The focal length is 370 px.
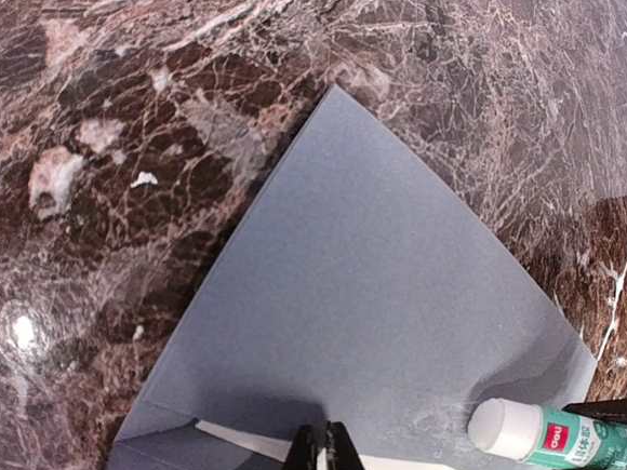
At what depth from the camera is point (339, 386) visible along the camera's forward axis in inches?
3.86

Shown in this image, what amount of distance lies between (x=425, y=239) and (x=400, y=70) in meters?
0.055

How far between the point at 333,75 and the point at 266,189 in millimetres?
40

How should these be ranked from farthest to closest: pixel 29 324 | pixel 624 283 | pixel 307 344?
pixel 624 283 → pixel 307 344 → pixel 29 324

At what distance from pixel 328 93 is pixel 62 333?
9.2 centimetres

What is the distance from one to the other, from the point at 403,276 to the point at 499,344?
0.058 meters

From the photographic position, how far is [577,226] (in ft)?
0.515

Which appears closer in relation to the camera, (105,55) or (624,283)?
(105,55)

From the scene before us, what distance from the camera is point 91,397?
0.237 ft

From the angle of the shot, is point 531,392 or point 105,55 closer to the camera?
point 105,55

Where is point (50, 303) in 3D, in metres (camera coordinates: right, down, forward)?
(-0.060, 0.015, 0.069)

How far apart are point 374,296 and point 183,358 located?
0.177 feet

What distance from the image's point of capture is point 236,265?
8.8cm

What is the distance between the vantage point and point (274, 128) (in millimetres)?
93

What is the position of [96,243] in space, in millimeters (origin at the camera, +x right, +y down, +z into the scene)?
(-49, 2, 75)

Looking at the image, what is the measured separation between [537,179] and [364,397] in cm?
11.6

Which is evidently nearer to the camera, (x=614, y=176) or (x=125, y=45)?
(x=125, y=45)

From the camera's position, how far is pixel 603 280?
0.173m

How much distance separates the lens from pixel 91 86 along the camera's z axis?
0.073 meters

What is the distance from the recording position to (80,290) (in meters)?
0.073

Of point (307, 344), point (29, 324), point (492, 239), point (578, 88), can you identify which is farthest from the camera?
point (578, 88)

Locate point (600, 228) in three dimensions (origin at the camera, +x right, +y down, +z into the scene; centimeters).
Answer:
(16.6, -0.5, 17.1)

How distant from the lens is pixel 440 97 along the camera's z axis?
117 millimetres
